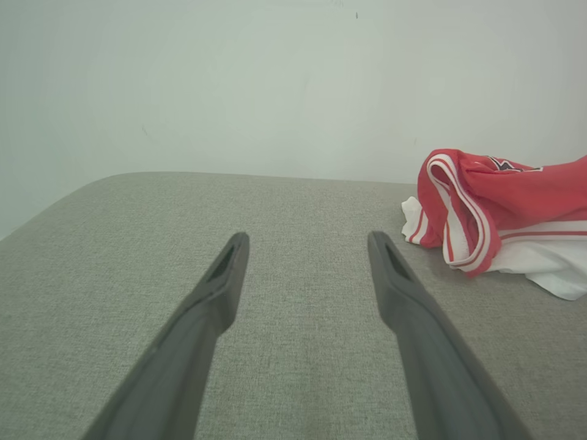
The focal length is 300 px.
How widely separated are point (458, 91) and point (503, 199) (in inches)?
16.46

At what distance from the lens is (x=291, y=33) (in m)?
0.526

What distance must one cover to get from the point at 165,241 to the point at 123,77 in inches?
16.94

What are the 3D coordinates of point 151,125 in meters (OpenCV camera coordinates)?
(-0.282, -0.188, 0.599)

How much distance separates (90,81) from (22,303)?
49.2cm

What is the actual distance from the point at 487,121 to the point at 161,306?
662 millimetres

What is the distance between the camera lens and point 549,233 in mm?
249

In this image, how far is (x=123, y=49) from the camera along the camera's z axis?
0.541m

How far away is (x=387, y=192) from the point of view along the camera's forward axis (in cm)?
43.2

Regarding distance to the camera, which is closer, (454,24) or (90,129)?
(454,24)

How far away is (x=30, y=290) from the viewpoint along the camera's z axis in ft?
0.815

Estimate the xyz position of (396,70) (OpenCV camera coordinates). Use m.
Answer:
(0.191, -0.278, 0.546)

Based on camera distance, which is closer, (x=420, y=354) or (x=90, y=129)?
(x=420, y=354)

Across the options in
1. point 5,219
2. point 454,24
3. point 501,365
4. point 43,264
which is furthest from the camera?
point 5,219

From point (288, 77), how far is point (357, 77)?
128 millimetres

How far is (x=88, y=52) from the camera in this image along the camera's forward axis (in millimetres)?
543

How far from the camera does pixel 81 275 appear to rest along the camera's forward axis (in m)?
0.263

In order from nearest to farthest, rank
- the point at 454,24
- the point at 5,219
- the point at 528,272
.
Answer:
the point at 528,272 → the point at 454,24 → the point at 5,219

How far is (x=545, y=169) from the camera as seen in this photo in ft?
0.798

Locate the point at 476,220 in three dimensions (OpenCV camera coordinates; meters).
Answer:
(0.154, 0.001, 0.241)

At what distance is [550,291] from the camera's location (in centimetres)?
25.0

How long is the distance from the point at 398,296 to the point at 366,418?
0.137 m

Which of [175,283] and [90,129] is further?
[90,129]
